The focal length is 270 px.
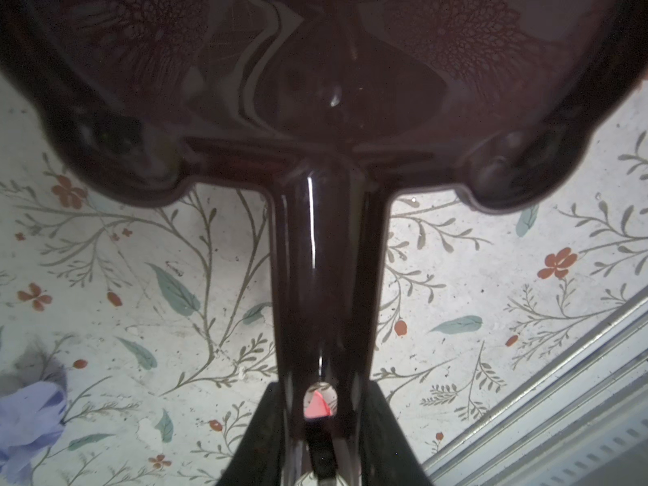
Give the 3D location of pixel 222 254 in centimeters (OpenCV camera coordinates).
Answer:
(-4.8, 0.5, 12.9)

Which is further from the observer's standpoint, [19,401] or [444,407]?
[444,407]

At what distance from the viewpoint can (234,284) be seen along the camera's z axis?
0.135m

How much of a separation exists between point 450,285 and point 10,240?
20.8 cm

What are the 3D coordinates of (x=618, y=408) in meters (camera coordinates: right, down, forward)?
(0.207, 0.108, 0.193)

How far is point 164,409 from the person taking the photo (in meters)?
0.168

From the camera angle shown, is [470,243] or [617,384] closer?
[470,243]

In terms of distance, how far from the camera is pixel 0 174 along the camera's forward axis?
108 millimetres

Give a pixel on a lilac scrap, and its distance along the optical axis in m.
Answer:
(15, 425), 0.145 m

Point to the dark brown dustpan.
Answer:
[335, 84]

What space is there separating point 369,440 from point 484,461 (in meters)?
0.223

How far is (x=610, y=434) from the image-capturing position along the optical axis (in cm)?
20.7

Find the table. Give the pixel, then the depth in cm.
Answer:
(525, 236), 13.6 cm

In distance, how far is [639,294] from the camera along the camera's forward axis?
0.156 metres

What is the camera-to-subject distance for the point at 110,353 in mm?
148

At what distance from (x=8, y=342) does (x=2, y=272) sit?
43mm

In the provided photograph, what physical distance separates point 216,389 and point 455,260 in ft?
0.502

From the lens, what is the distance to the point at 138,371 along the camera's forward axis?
0.507 ft

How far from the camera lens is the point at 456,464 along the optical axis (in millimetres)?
215

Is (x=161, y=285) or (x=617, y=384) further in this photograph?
(x=617, y=384)
